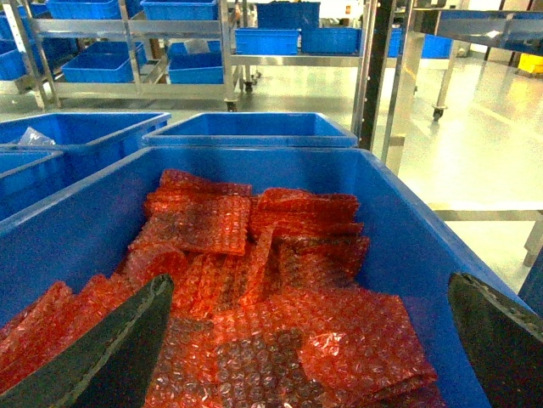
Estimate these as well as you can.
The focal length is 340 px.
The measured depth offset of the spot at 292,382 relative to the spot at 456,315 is 12.3cm.
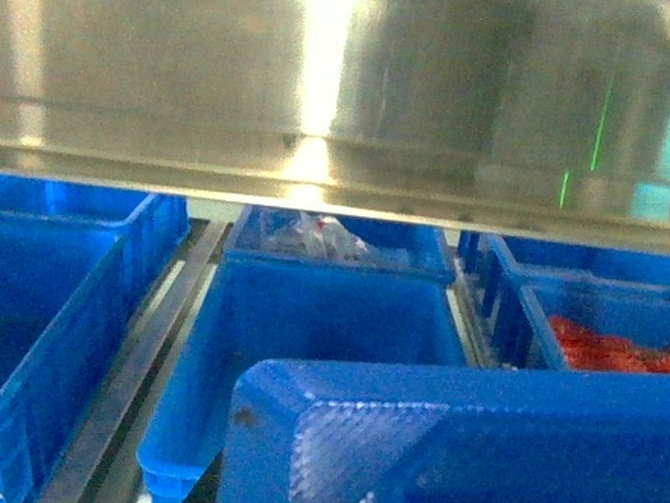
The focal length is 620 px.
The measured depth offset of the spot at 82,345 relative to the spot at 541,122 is 52.6cm.
